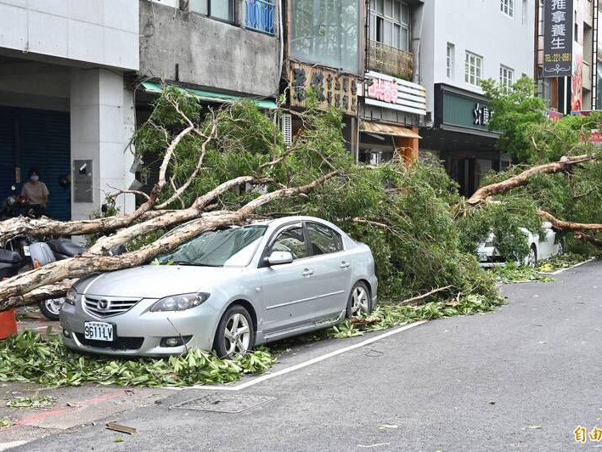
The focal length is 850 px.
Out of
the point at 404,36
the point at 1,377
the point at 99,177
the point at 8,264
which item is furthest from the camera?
the point at 404,36

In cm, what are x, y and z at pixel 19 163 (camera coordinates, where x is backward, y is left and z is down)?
(-1930, 639, -142)

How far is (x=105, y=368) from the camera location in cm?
823

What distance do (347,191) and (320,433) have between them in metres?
6.95

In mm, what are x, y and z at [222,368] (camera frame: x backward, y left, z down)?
(-8055, 749, 1349)

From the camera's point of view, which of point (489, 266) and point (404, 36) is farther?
point (404, 36)

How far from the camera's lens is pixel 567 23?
1505 inches

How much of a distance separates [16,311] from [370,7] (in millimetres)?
17557

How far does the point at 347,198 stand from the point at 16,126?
9.83 m

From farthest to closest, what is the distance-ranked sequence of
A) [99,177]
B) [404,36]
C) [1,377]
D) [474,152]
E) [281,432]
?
1. [474,152]
2. [404,36]
3. [99,177]
4. [1,377]
5. [281,432]

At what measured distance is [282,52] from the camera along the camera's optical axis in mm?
20756

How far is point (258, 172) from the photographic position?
540 inches

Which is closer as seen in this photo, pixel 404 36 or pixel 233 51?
pixel 233 51

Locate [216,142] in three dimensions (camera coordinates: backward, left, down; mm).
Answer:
(-14696, 1455, -1448)

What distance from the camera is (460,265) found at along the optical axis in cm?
1329

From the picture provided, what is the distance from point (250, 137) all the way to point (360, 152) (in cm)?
1490

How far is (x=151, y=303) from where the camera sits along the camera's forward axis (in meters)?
8.19

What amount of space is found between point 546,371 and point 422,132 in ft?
78.0

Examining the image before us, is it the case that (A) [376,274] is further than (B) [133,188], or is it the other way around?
(B) [133,188]

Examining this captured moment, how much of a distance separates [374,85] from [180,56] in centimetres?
940

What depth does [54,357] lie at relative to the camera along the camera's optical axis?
28.7 feet

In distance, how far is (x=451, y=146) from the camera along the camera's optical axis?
128ft

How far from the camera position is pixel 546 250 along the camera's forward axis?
20610 millimetres
